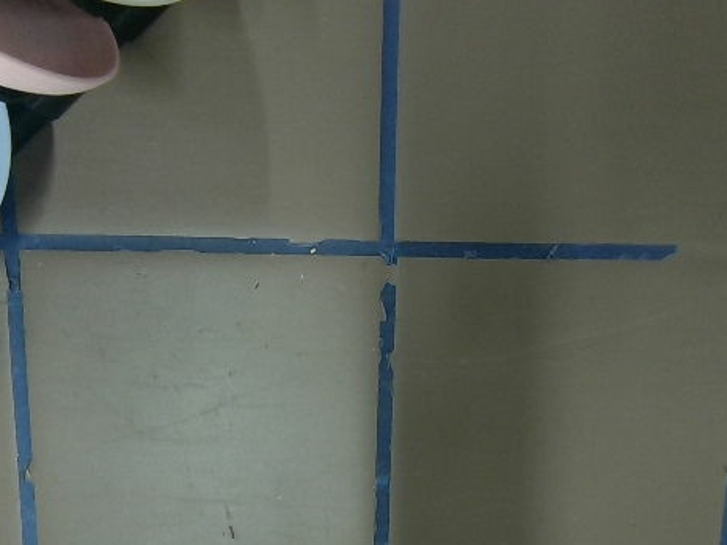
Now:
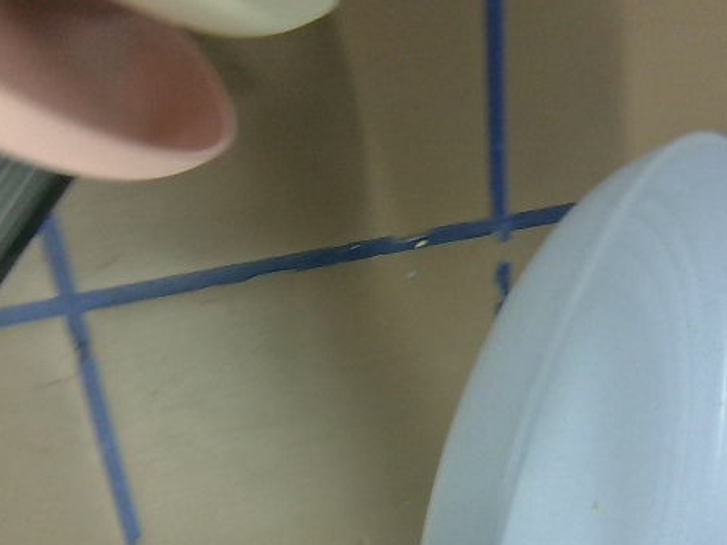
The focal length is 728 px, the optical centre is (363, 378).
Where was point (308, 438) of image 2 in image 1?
[190, 409]
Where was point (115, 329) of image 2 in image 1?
[42, 269]
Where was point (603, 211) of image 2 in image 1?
moved
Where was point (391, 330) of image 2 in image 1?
[278, 324]
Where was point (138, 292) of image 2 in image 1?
[67, 244]
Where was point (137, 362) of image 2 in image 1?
[55, 303]
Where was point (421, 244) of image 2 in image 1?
[313, 251]
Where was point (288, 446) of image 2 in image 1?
[170, 412]
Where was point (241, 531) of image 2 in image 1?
[116, 484]
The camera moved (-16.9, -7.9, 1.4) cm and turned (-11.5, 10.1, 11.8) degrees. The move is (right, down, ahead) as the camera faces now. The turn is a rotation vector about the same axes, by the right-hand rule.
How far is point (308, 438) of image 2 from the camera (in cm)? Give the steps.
In image 1: (190, 409)
Lens distortion: small
Corrected for the turn = (190, 409) rotated by (11.5, -10.1, -11.8) degrees = (41, 311)
Disparity in x = 41 - 308 = -267 px
Pixels from centre = 41 - 363 = -322 px
Depth = (focal length * move right - pixels from centre * move ahead) / disparity = (728 * (-16.9) - (-322) * 1.4) / (-267) = (-12303.2 - (-450.8)) / (-267) = -11852.4 / (-267) = 44.4 cm
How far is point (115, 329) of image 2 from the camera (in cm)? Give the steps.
In image 1: (42, 269)
Lens distortion: small
Corrected for the turn = (42, 269) rotated by (11.5, -10.1, -11.8) degrees = (-180, 188)
Disparity in x = -180 - 115 = -295 px
Pixels from centre = -180 - 363 = -543 px
Depth = (focal length * move right - pixels from centre * move ahead) / disparity = (728 * (-16.9) - (-543) * 1.4) / (-295) = (-12303.2 - (-760.2)) / (-295) = -11543 / (-295) = 39.1 cm
